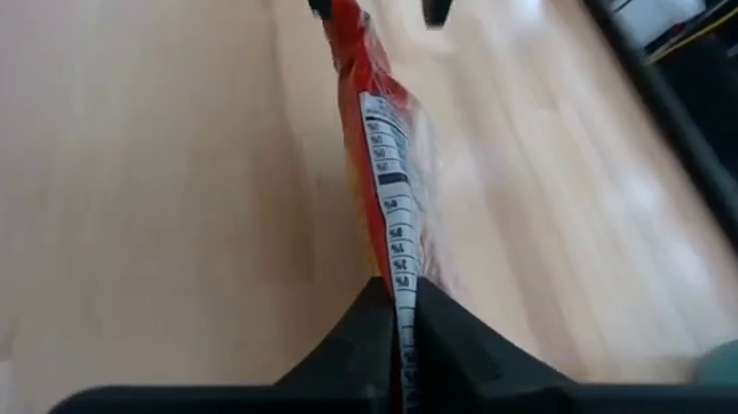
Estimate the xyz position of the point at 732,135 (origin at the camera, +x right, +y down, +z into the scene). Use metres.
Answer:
(1.820, -0.360, 2.173)

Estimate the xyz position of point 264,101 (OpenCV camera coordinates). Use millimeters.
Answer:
(-49, -49, 203)

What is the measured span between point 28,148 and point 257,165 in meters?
0.078

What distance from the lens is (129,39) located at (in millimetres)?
184

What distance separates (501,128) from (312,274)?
0.180m

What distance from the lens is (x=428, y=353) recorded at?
8.1 centimetres

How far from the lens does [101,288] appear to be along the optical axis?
13.3cm

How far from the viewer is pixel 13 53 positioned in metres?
0.157

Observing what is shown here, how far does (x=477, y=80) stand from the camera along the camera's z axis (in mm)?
305

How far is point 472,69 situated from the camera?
309 millimetres

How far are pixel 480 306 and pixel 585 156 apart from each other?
185mm

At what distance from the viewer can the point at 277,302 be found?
157 millimetres

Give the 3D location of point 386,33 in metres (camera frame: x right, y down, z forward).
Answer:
(0.012, -0.111, 0.280)

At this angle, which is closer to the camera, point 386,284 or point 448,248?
point 386,284

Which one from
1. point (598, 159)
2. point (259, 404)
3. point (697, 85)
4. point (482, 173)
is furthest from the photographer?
point (697, 85)

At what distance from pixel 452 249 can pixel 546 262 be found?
0.219 feet

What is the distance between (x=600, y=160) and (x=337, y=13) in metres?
0.282

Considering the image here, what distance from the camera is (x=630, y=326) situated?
0.819 feet

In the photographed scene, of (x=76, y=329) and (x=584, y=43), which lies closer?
(x=76, y=329)

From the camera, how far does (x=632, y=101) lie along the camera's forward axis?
42.4 centimetres

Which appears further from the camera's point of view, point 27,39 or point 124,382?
point 27,39

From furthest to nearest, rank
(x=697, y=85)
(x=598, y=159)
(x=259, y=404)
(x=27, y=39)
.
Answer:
(x=697, y=85) > (x=598, y=159) > (x=27, y=39) > (x=259, y=404)

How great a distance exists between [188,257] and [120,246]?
2.1cm
